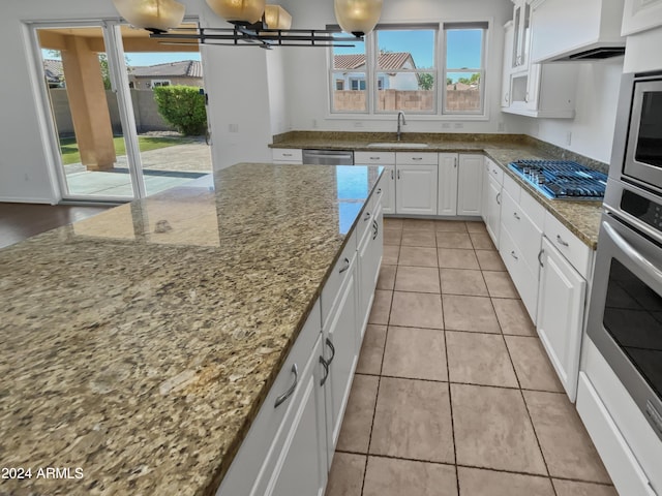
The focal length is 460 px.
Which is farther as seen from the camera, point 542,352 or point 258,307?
point 542,352

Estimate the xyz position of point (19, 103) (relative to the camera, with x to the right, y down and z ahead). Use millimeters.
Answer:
(-4117, -1905, 6039)

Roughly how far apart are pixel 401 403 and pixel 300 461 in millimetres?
1114

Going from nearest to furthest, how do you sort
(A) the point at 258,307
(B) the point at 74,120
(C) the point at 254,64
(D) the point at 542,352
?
(A) the point at 258,307 → (D) the point at 542,352 → (C) the point at 254,64 → (B) the point at 74,120

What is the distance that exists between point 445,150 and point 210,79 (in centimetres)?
284

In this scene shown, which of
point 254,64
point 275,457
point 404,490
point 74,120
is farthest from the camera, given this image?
point 74,120

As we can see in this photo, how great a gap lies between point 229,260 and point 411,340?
1.59m

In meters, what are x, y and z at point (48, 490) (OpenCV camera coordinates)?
(-0.37, 0.31, 0.59)

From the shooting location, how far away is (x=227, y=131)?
18.0 ft

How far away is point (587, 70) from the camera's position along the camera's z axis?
11.0ft

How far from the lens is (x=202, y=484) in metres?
0.61

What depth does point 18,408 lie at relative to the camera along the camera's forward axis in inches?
29.7

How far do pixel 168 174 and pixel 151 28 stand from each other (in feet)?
14.3

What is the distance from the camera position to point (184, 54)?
577 centimetres

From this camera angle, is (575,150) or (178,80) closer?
(575,150)

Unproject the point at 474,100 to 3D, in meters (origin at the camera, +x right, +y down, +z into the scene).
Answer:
(1.73, -1.78, 5.51)

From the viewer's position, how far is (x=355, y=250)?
81.7 inches

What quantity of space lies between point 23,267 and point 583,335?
6.80 ft

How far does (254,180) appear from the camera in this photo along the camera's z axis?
9.47 feet

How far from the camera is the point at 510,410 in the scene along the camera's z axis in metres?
2.10

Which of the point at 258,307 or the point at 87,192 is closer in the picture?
the point at 258,307

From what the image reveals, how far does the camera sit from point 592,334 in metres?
1.75

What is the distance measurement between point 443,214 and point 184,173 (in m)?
3.70
